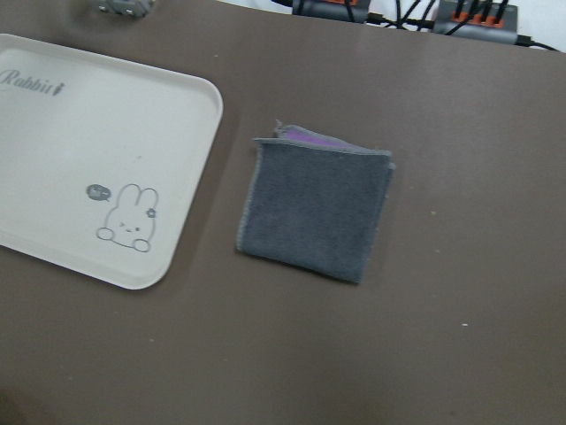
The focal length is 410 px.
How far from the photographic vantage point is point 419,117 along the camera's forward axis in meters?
0.395

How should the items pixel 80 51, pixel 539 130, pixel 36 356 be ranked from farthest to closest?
pixel 80 51
pixel 36 356
pixel 539 130

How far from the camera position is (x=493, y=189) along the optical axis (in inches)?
14.71

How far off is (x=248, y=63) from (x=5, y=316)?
361 millimetres

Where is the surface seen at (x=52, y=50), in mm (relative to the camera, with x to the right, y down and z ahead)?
(-261, -180, 459)

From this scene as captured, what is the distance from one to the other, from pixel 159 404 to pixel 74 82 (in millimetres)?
349

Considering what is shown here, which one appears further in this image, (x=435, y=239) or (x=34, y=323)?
(x=34, y=323)

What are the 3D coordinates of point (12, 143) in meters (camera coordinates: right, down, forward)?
(-0.299, -0.074, 0.449)

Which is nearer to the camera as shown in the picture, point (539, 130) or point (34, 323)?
point (539, 130)

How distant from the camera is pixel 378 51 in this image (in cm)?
41.2

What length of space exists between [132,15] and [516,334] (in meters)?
0.502

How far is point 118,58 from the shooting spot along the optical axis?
44.2 cm

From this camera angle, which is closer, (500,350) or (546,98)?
(500,350)

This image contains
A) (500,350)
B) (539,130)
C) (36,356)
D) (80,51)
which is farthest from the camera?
(80,51)

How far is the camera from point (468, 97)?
1.285 feet

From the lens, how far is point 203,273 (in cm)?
39.6

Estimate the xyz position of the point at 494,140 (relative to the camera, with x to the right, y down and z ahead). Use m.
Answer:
(0.197, -0.066, 0.381)

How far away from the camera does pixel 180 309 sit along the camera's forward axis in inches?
15.46

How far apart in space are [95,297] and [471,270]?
35.9 cm

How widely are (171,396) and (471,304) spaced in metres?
0.285

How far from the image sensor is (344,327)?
0.370 metres

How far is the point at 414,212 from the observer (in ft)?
1.245

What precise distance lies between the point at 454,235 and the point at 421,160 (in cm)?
7.5
